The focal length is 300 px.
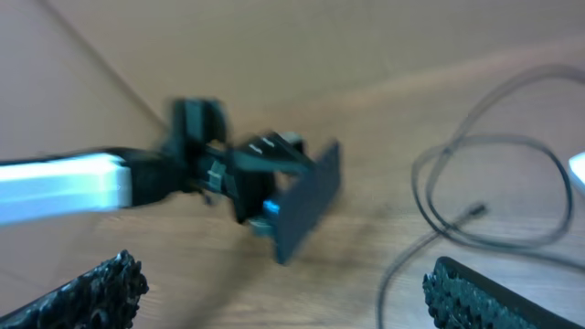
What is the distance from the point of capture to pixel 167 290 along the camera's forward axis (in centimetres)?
58.4

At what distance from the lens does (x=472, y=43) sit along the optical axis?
59.0 cm

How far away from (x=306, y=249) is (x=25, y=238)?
31.57 inches

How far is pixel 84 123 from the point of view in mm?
943

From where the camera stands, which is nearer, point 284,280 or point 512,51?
point 284,280

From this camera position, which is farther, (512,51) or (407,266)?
(512,51)

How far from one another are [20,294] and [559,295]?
1.109 meters

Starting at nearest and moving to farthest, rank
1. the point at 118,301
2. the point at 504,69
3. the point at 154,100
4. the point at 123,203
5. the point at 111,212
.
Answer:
the point at 118,301 → the point at 123,203 → the point at 504,69 → the point at 111,212 → the point at 154,100

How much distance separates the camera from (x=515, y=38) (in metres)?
0.560

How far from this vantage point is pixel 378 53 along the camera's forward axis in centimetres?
66.5

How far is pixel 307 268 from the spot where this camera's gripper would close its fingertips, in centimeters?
39.7

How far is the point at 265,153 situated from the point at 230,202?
0.088 metres

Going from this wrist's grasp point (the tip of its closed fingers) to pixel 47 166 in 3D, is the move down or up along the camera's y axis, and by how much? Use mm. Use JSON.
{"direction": "up", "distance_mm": 31}

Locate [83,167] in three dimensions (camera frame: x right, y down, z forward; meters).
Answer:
(-0.214, 0.005, 0.305)

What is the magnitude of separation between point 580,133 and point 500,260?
0.221 meters

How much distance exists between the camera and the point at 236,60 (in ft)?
2.620

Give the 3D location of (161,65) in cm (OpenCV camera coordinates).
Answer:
(-39.0, -29.7, 89.5)

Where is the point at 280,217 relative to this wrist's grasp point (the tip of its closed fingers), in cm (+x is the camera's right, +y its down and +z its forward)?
(-0.9, 1.4, 17.6)

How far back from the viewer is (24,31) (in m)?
0.838

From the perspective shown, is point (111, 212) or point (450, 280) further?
point (111, 212)

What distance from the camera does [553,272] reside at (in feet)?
1.057

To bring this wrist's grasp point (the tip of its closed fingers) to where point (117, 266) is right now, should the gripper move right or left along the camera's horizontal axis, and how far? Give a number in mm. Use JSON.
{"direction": "left", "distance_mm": 48}

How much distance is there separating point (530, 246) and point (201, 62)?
82.1cm

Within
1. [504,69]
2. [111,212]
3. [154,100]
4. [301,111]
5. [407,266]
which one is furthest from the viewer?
[154,100]

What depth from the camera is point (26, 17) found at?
0.847m

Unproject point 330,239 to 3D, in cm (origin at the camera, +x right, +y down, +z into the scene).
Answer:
(6.6, 12.5, 48.2)

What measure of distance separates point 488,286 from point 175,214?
755mm
